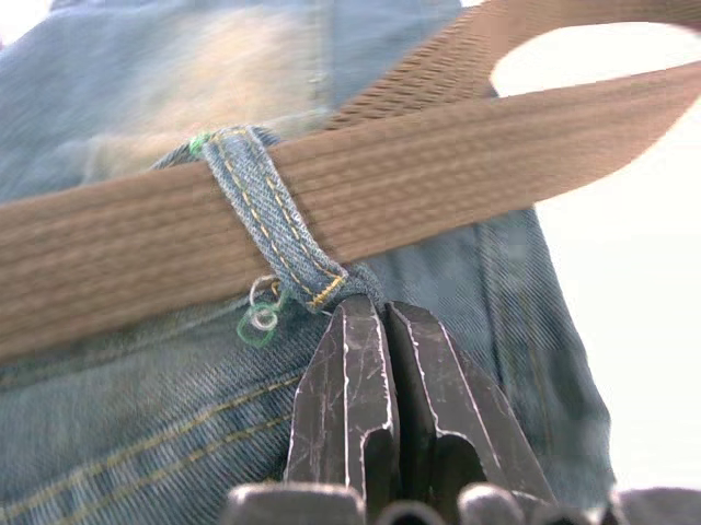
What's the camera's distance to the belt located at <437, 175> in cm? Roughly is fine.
around 11 cm
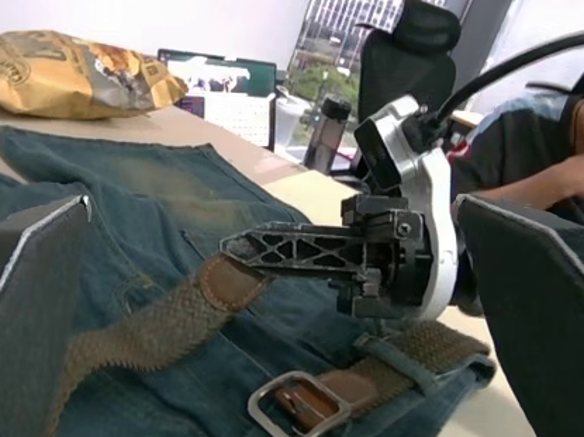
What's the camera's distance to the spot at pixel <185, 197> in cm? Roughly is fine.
around 53 cm
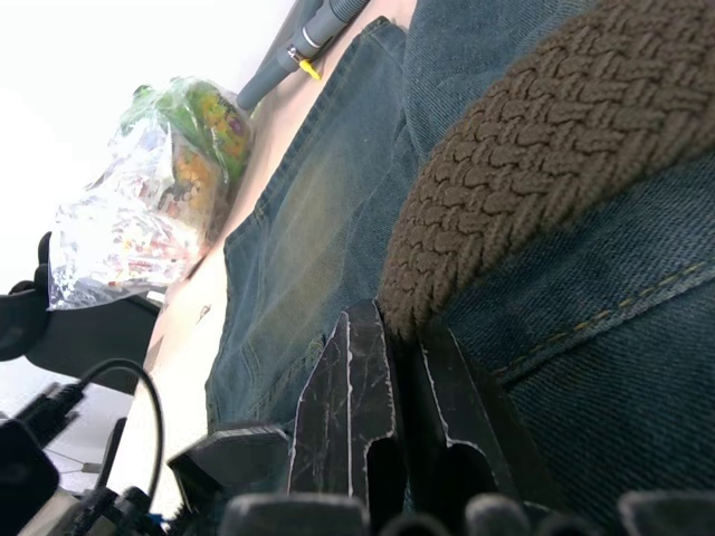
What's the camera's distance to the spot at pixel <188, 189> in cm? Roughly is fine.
around 48 cm
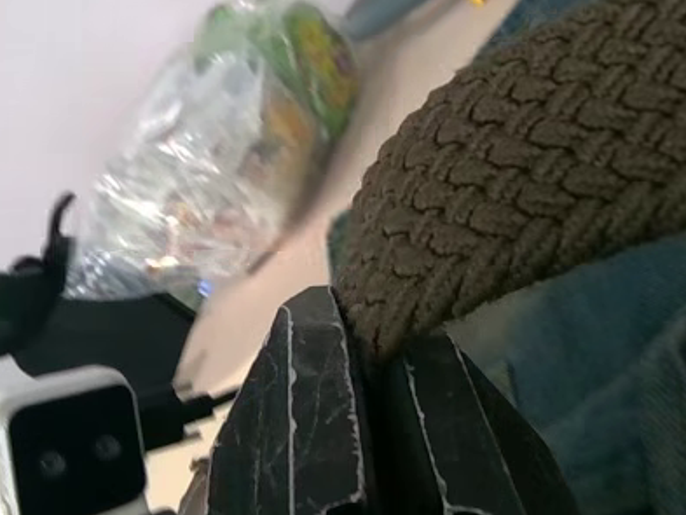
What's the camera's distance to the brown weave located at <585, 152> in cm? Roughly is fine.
around 7 cm
